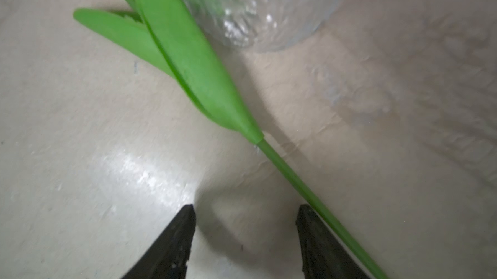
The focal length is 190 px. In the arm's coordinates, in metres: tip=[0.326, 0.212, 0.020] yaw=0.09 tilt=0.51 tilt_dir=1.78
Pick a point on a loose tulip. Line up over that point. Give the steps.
Loose tulip: pixel (184, 63)
Where the gripper would land: (244, 214)
Error right in the image ≈ -0.026 m
Error up in the image ≈ 0.071 m
Image right, in the arm's axes = (cos(yaw), sin(yaw)) = (cos(0.09), sin(0.09)) = (0.996, 0.090)
Image up, in the arm's axes = (-sin(yaw), cos(yaw)) = (-0.090, 0.996)
Move = error right · image right + error up · image up = -0.026 · (0.996, 0.090) + 0.071 · (-0.090, 0.996) = (-0.032, 0.068) m
New position = tip + move = (0.326, 0.212) + (-0.032, 0.068) = (0.294, 0.280) m
Distance to move = √((-0.032)² + 0.068²) = 0.075 m
Lined up already (within 0.02 m)? 0.075 ≥ 0.02, so no
